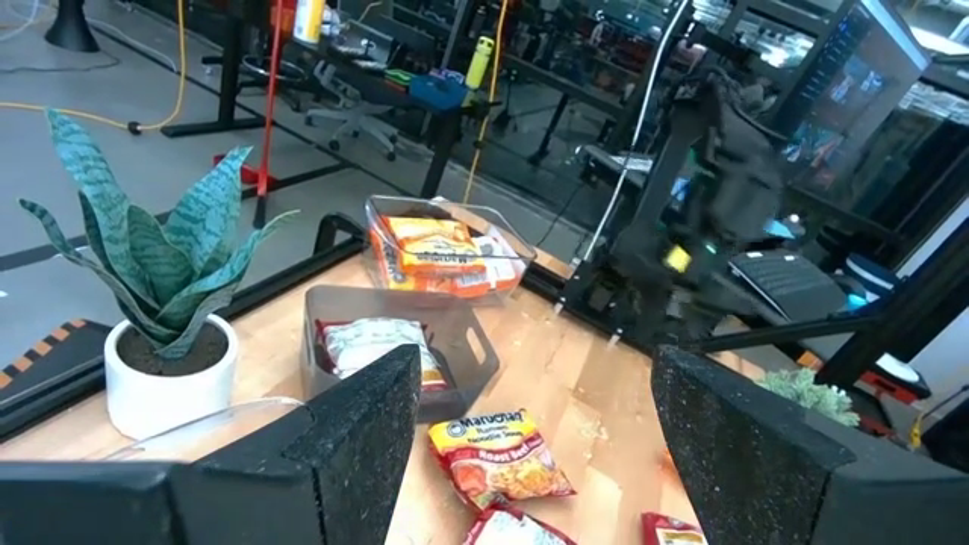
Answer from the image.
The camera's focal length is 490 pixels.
- the potted plant at (159, 288) lateral displacement: Left: 0.262 m
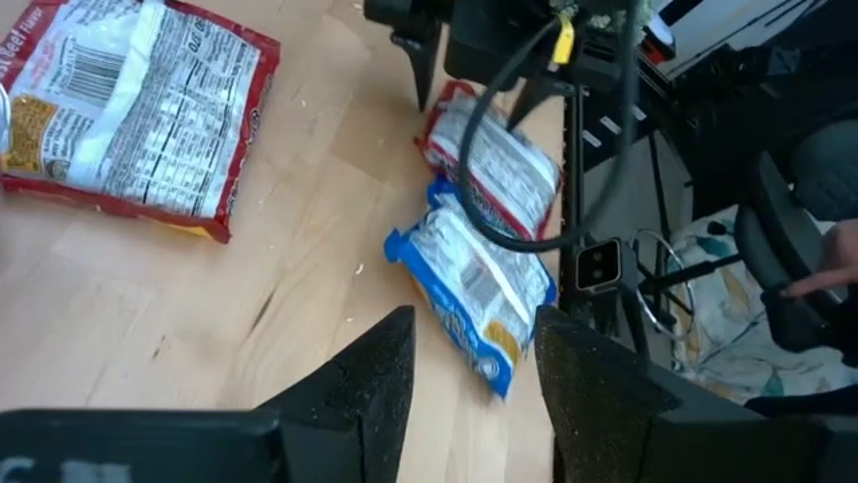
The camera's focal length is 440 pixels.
- the red packet at (499, 161) lateral displacement: Right: 0.043 m
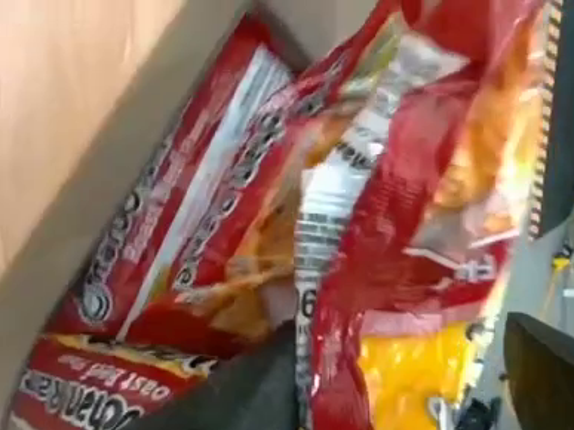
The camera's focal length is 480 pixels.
- the crumpled red packet at (383, 223) lateral displacement: Left: 0.005 m
